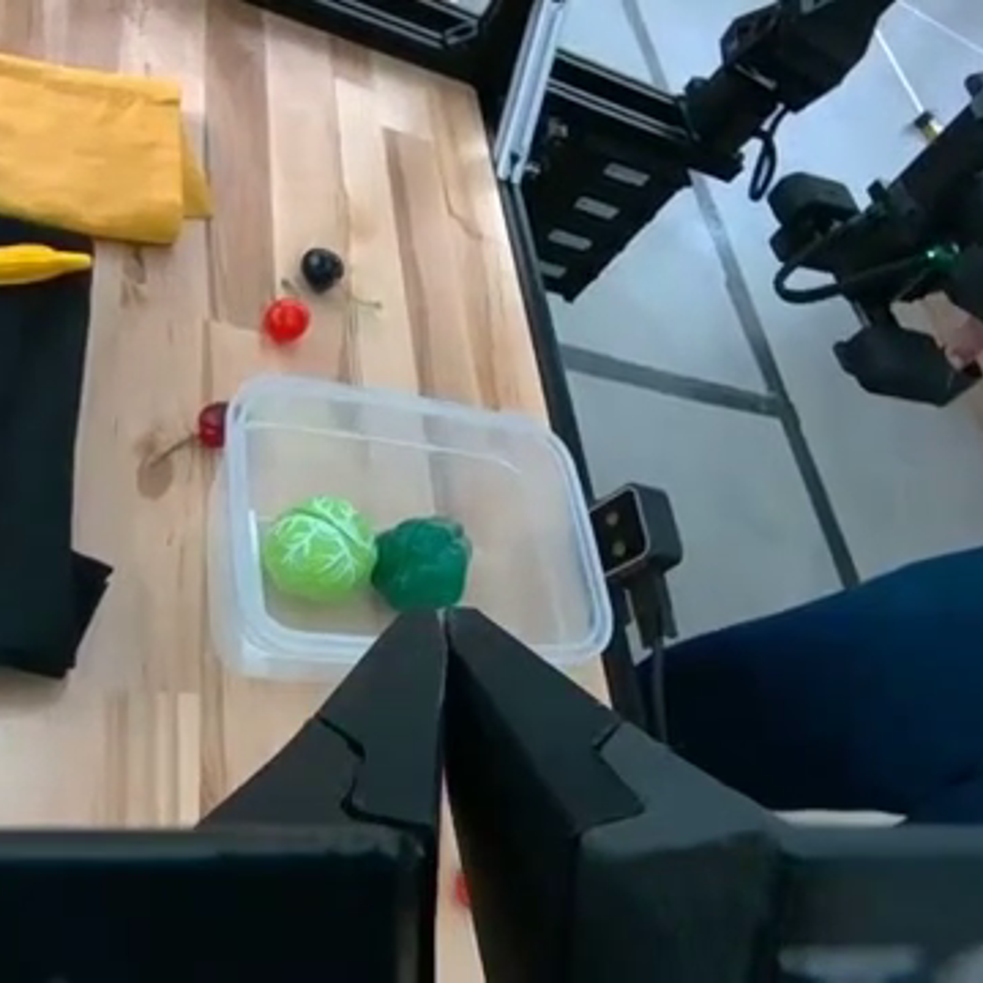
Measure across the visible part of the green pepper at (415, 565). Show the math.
Real span ≈ 4.3 cm
Edges: (375, 565), (468, 565)
Span in the image = 468 - 375 = 93 px
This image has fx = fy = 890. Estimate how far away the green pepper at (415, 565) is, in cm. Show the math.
Distance = focal length * real span / span in the image = 890 * 4.3 / 93 = 41.2 cm
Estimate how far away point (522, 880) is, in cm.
7.1
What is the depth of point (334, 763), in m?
0.07
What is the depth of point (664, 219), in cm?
245.7
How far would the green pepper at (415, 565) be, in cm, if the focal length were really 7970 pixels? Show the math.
Distance = focal length * real span / span in the image = 7970 * 4.3 / 93 = 368.5 cm
